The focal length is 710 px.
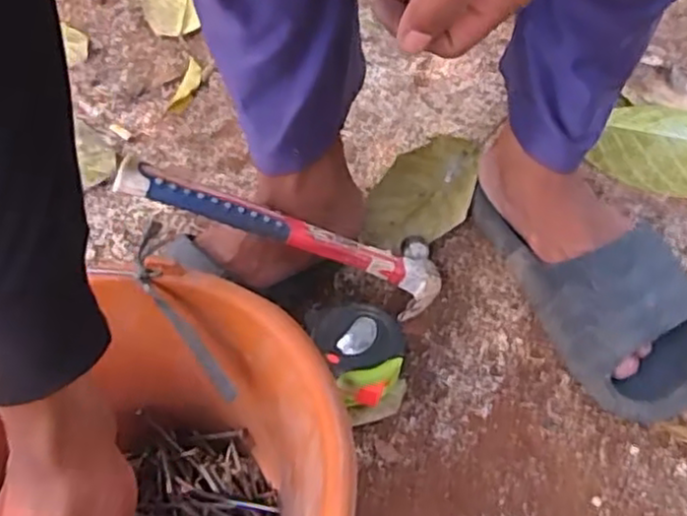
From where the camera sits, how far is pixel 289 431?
16.53 inches

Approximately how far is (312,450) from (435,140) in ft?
1.33

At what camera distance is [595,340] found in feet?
1.74

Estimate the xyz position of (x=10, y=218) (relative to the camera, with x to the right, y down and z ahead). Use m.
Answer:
(-0.129, -0.015, 0.276)

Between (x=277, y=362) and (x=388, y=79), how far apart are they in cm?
46.3

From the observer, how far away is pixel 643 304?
54.2cm

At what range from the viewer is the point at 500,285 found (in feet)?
2.04

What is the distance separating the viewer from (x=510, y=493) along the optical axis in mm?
509

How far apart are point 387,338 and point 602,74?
24.9cm

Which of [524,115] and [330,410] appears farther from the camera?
[524,115]

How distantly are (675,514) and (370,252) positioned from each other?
0.29 metres

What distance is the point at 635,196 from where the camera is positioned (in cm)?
67.0

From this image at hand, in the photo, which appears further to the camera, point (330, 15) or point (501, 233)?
point (501, 233)

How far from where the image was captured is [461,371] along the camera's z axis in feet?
1.89

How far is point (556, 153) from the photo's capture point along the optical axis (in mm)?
552

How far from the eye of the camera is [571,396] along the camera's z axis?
0.55 m

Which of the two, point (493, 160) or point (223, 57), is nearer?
point (223, 57)

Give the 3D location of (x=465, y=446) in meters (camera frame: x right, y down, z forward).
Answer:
(0.091, 0.141, 0.534)

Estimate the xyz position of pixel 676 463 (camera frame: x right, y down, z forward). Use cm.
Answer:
(24.0, 14.8, 51.3)

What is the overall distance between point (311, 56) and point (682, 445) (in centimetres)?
38.6

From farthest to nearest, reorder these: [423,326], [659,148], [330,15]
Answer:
[659,148]
[423,326]
[330,15]

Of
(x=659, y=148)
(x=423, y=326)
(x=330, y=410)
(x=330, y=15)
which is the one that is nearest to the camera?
(x=330, y=410)

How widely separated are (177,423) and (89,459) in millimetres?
165
